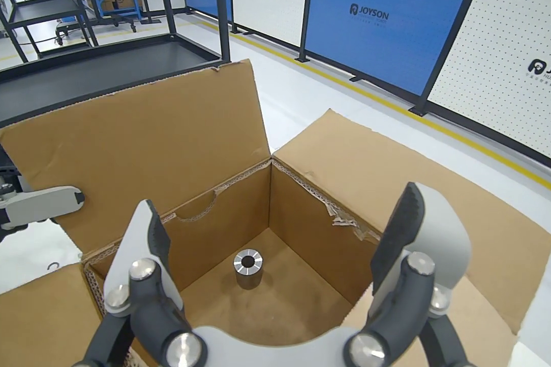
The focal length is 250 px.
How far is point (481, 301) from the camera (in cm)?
20.8
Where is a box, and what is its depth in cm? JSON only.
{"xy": [313, 205], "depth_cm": 31.2}
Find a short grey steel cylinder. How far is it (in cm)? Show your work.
Pixel: (247, 263)
Opposite edges: (248, 248), (248, 289)
Span in pixels = 289 - 248 = 41 px
True span: about 5.6 cm
Distance from the camera = focal length * true span / span in pixels = 250 * 5.6 / 41 = 34.1 cm
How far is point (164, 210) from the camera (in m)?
0.261
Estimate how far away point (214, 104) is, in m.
0.261
